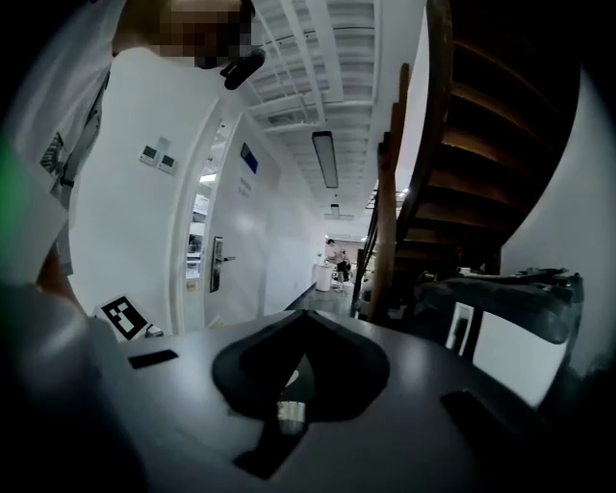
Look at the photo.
Input: Can you tell how far the spot at 256,172 is from the camera? Round it.
Output: Approximately 1.2 m
Input: Can you tell how far the spot at 306,368 is from the camera? Round it.
Output: Approximately 1.1 m
Input: Can you tell how far the spot at 342,158 is from the camera? Round it.
Output: Approximately 2.0 m
Input: Can you tell how far the spot at 358,110 is from the camera? Round it.
Output: Approximately 1.1 m
Input: Can you tell how far the spot at 283,127 is from the camera? Round it.
Output: Approximately 1.2 m
Input: Can you tell how far the spot at 352,199 is from the camera? Round it.
Output: Approximately 3.6 m
